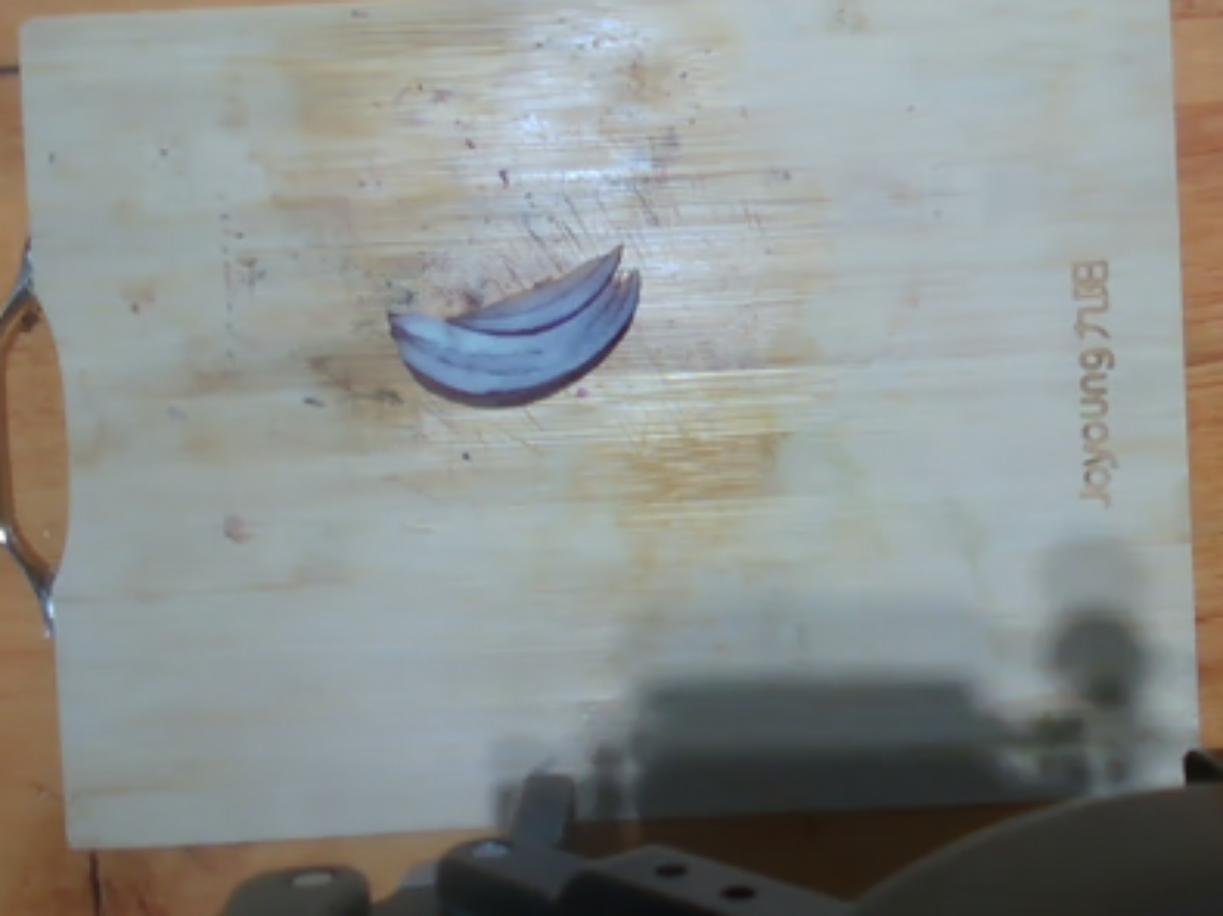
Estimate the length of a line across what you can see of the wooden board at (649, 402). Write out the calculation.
True size ≈ 32.4 cm
Edges: (69, 434), (1182, 373)
Size in pixels = sqrt((1182 - 69)^2 + (434 - 373)^2) = 1115 px
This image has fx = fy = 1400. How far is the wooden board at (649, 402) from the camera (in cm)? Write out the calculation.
Distance from the camera = focal length * true size / size in pixels = 1400 * 32.4 / 1115 = 40.7 cm
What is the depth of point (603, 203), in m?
0.405
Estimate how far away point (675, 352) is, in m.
0.406
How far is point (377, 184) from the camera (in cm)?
40.6
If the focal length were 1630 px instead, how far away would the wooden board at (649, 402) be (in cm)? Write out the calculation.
Distance from the camera = focal length * true size / size in pixels = 1630 * 32.4 / 1115 = 47.4 cm
